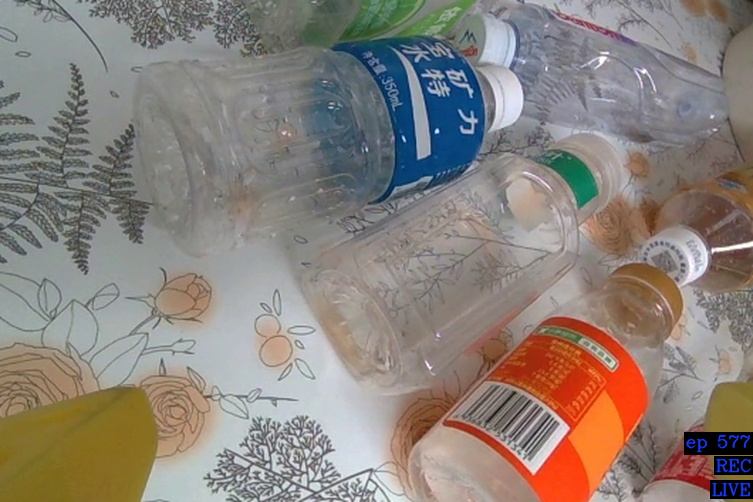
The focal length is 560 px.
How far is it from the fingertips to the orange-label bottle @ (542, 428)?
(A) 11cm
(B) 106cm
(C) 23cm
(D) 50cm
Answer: (A)
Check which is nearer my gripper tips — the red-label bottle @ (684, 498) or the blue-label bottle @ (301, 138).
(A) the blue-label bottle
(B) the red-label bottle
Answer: (A)
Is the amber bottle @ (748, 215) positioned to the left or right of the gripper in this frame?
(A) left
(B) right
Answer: (B)
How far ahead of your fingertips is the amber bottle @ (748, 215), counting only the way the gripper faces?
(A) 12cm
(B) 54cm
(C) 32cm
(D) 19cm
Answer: (D)
